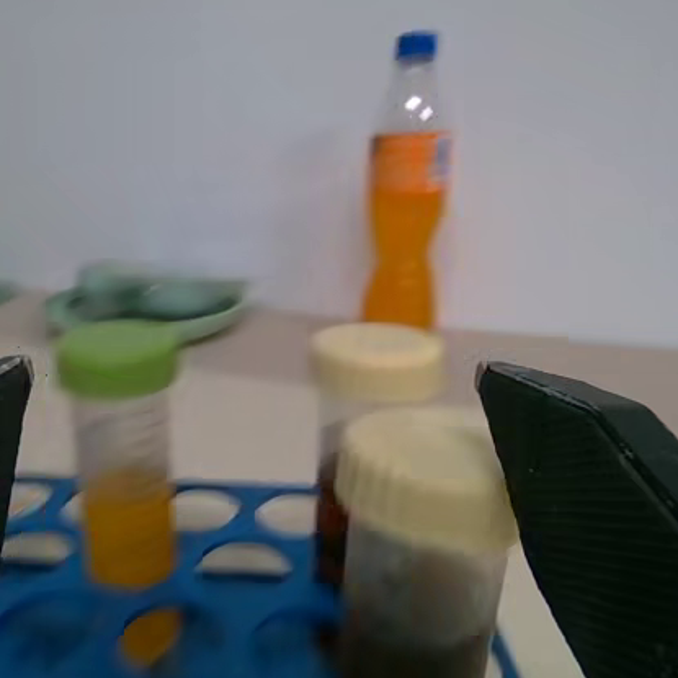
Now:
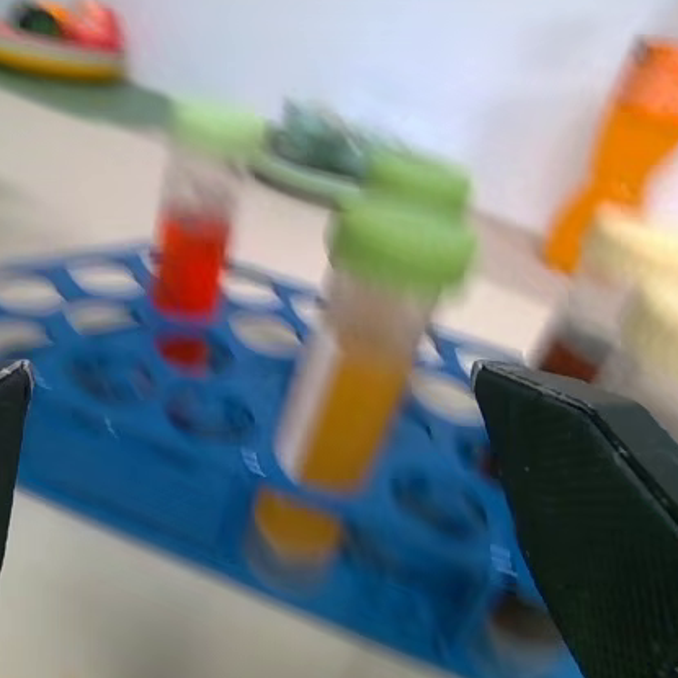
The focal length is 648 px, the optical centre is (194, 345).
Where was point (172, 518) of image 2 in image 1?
out of view
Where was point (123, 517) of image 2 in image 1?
out of view
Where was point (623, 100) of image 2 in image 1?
[377, 189]
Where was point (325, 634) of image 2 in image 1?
out of view
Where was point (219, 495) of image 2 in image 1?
out of view
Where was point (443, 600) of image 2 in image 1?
out of view
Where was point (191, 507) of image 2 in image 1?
out of view
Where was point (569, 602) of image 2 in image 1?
on the gripper
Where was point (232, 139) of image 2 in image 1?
out of view
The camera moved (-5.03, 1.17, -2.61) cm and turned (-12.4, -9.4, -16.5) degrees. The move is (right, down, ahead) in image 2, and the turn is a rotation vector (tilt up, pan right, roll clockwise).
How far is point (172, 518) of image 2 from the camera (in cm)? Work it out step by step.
Same point in image 1: out of view, so can't triangulate
Estimated depth ≈ 19.6 cm
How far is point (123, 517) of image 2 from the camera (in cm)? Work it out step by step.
Same point in image 1: out of view, so can't triangulate
Estimated depth ≈ 20.4 cm
